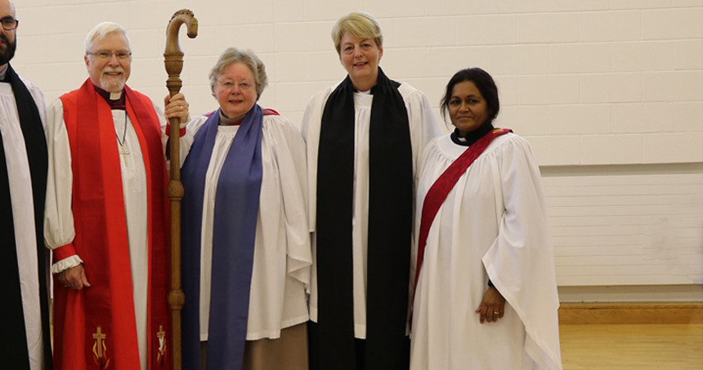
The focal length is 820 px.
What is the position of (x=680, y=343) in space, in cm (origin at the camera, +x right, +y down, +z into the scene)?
(239, 116, 617)

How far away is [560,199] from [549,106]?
2.56 feet

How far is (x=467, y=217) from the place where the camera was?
3.16 meters

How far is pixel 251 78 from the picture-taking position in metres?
3.47

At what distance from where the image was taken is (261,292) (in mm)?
3419

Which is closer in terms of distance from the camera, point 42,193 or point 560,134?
point 42,193

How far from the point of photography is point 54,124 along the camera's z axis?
3.24 metres

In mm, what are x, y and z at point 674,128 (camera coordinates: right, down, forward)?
(2635, -459, 6983)

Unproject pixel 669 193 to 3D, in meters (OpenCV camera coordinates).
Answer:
(2.61, 0.08, 7.02)

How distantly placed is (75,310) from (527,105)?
4700 mm

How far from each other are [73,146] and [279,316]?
3.57 ft

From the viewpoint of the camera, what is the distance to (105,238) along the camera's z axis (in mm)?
3213

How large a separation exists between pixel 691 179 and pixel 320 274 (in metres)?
4.64

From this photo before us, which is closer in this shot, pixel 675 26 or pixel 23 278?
pixel 23 278

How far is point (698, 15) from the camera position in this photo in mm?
6968

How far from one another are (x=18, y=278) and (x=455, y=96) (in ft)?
5.98

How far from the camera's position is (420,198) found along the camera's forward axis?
3.38m

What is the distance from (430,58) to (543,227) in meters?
4.02

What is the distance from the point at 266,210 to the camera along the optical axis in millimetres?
3409

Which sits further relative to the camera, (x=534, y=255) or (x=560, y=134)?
(x=560, y=134)

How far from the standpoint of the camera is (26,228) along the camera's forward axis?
3.09 meters
